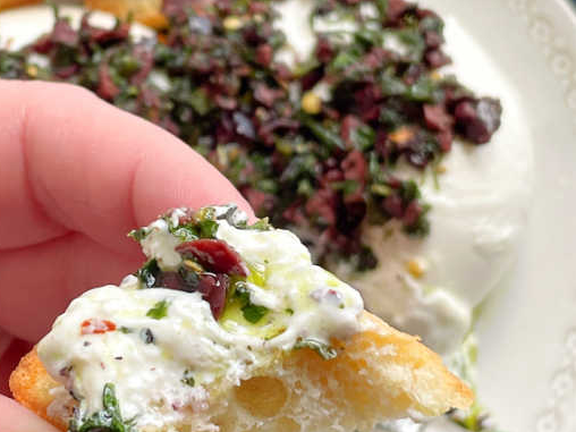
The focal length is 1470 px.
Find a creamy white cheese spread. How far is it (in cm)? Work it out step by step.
Position in the image: (187, 327)
Endpoints: (49, 372), (328, 272)
Apparent size = sqrt((328 - 49)^2 + (372 - 272)^2) = 296 px
Real size ≈ 3.9 cm
Distance = focal length * real size / apparent size = 1470 * 3.9 / 296 = 19.4 cm
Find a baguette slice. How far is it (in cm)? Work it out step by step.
Position in the image: (221, 404)
Endpoints: (27, 407), (432, 353)
Apparent size = sqrt((432 - 27)^2 + (407 - 353)^2) = 409 px
Real size ≈ 5.4 cm
Distance = focal length * real size / apparent size = 1470 * 5.4 / 409 = 19.4 cm
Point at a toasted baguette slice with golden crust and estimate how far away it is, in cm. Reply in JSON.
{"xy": [265, 425], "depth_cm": 20.8}
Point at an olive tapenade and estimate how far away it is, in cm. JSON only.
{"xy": [270, 93], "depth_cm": 32.3}
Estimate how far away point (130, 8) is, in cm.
37.2
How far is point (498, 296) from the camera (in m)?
0.35
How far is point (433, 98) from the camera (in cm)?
31.8
